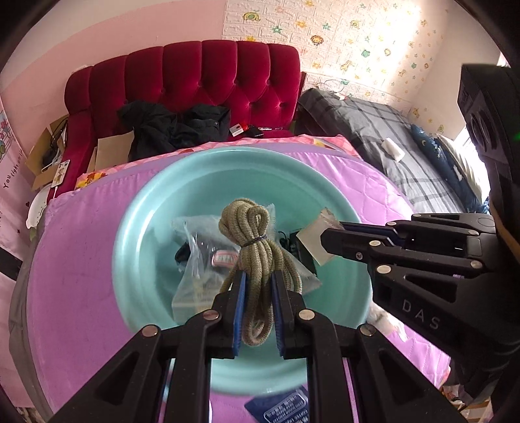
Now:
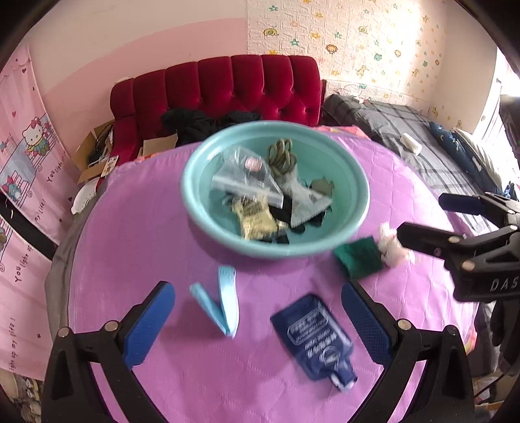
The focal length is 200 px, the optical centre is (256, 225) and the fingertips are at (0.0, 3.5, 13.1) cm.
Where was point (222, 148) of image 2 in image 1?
[167, 195]
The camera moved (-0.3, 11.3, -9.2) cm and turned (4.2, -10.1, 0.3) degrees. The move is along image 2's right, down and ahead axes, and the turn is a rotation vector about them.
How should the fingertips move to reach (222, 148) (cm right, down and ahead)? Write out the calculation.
Match in image 1: (167, 195)
Lens distortion: small
With the camera's turn undone = (167, 195) rotated by (-4.2, 10.1, -0.3) degrees = (207, 212)
Disparity in y = 212 - 148 = 64 px
Pixels from centre = 212 - 225 = -13 px
Depth = (focal length * move down - pixels from centre * move ahead) / disparity = (200 * 11.3 - (-13) * (-9.2)) / 64 = (2260 - 119.6) / 64 = 2140.4 / 64 = 33.4 cm
Right of the camera ≈ -6.1 cm
Down from the camera ≈ -13.6 cm
Offset = (right, down, depth) - fingertips = (-6.1, -13.6, 33.4) - (0.0, 3.5, 13.1) = (-6.1, -17.1, 20.3) cm
If I closed now, would that point be between the fingertips? no
